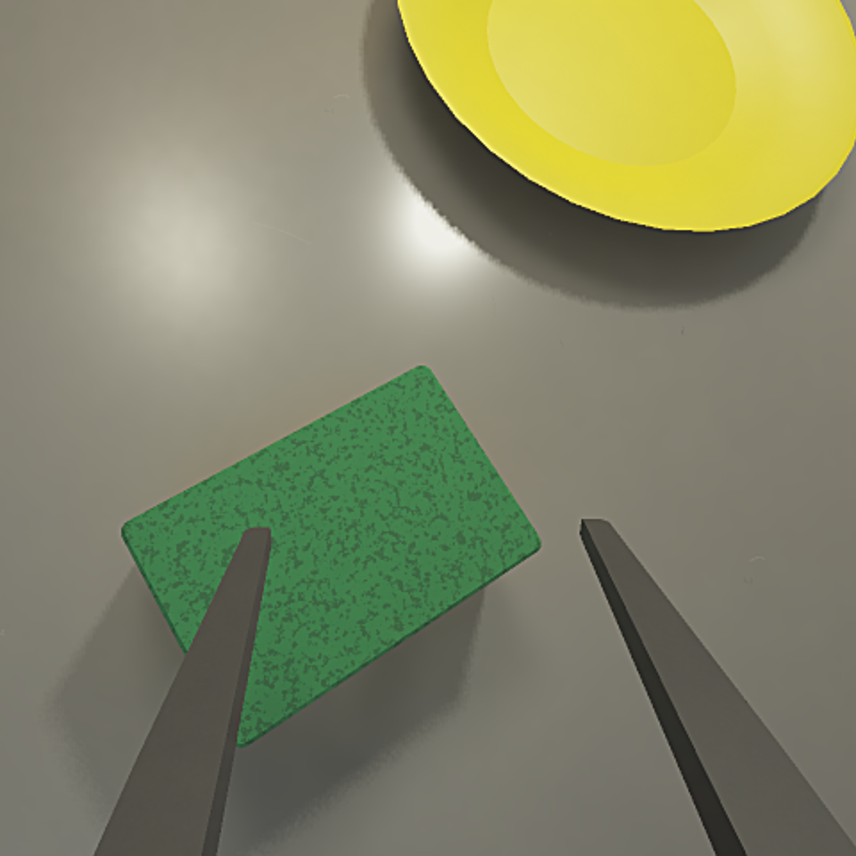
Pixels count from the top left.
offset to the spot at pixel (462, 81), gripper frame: 1 in right; 3 in up; 7 in forward
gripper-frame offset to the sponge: 1 in left; 1 in down; 1 in forward
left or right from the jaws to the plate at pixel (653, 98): right
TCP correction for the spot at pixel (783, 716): 5 in right; 4 in down
